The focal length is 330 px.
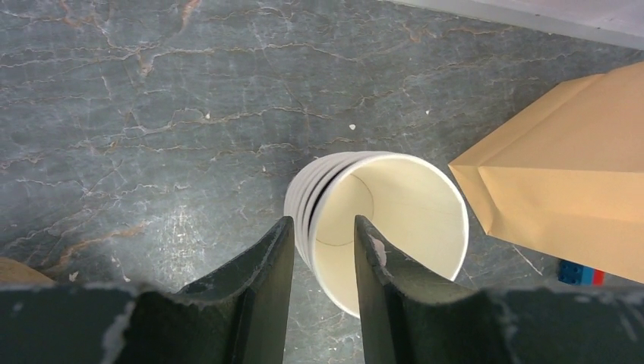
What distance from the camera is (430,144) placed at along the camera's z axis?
1.324ft

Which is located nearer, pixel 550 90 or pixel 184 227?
pixel 184 227

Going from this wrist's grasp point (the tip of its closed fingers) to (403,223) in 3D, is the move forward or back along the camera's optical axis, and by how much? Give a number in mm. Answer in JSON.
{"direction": "forward", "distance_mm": 88}

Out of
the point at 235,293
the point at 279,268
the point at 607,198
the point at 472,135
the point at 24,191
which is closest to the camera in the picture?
the point at 235,293

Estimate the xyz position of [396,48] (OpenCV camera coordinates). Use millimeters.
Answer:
(81, -159, 386)

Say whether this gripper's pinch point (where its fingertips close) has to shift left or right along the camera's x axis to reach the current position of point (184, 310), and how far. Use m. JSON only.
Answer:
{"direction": "left", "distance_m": 0.016}

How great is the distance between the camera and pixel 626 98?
29.9cm

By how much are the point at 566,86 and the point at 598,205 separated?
0.235 metres

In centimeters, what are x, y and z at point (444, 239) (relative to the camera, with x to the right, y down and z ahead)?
(7.0, 3.4, 19.6)

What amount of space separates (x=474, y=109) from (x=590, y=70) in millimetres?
199

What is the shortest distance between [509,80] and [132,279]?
50.4 cm

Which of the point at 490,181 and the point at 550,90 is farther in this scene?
the point at 550,90

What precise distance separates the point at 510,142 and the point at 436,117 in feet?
0.289

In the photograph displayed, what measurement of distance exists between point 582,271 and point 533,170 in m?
0.253

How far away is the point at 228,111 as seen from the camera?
0.345 metres

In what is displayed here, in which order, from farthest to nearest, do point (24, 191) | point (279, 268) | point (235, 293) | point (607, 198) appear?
point (24, 191) → point (607, 198) → point (279, 268) → point (235, 293)

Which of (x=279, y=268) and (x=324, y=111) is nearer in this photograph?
(x=279, y=268)

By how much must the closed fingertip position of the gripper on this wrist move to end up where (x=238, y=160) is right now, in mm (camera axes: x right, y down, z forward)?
(-92, -43, 202)

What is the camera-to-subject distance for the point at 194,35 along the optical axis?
334mm

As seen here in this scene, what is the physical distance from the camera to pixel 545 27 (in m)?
0.435

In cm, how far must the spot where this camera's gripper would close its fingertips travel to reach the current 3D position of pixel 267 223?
22.4

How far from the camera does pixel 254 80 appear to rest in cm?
35.0

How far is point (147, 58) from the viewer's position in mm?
325

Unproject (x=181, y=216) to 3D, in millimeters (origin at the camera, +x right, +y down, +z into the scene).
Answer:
(-151, 35, 341)

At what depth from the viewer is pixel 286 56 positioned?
35.7 cm

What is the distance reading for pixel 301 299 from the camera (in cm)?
37.6

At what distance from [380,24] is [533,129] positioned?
0.688 ft
